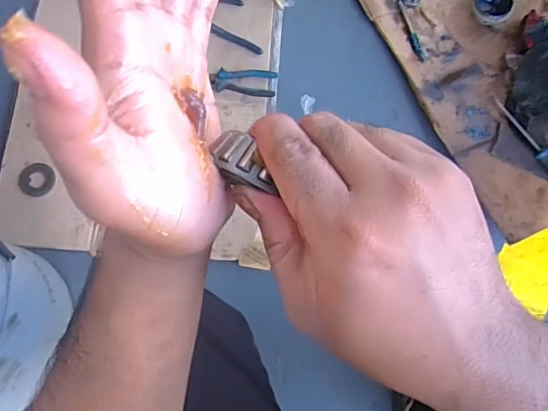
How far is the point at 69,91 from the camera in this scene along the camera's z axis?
130 millimetres

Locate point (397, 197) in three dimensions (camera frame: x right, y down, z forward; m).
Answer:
(0.043, -0.003, 0.166)

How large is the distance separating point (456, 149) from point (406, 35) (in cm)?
24.6

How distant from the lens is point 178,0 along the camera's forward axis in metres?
0.218

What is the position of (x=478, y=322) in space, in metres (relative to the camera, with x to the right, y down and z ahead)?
(0.077, 0.044, 0.180)

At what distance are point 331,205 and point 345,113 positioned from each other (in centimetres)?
73.1

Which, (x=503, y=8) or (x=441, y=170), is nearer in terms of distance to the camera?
(x=441, y=170)

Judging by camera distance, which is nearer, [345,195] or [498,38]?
[345,195]

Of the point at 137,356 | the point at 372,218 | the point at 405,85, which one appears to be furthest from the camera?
the point at 405,85

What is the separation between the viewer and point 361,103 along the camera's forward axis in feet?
2.850

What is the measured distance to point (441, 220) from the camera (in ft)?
0.566

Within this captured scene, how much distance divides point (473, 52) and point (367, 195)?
2.812 ft

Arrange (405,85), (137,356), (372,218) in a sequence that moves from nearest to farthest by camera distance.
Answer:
(372,218)
(137,356)
(405,85)

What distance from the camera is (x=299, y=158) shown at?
17.9 centimetres

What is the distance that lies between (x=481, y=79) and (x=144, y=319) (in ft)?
2.778

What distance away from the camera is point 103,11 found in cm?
17.1

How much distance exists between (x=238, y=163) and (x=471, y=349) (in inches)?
4.54

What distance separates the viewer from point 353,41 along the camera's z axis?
2.925 feet

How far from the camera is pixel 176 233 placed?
178 mm

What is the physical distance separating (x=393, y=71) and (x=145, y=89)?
30.15 inches

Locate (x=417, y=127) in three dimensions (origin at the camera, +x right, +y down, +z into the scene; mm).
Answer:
(254, -139, 837)

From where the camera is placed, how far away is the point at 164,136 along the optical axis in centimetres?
17.8

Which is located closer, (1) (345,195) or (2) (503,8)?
(1) (345,195)
